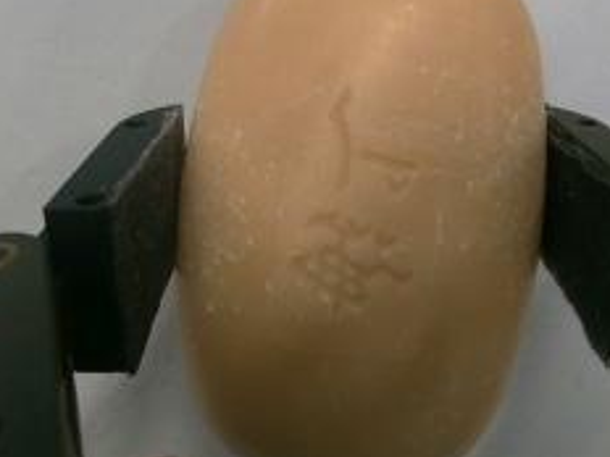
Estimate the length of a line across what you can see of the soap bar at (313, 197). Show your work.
Actual size ≈ 5.8 cm
Edge pixels: (182, 187), (541, 217)
Size in the image = sqrt((541 - 182)^2 + (217 - 187)^2) = 360 px
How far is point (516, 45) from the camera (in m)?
0.093
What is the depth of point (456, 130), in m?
0.083
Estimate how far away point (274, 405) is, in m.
0.084
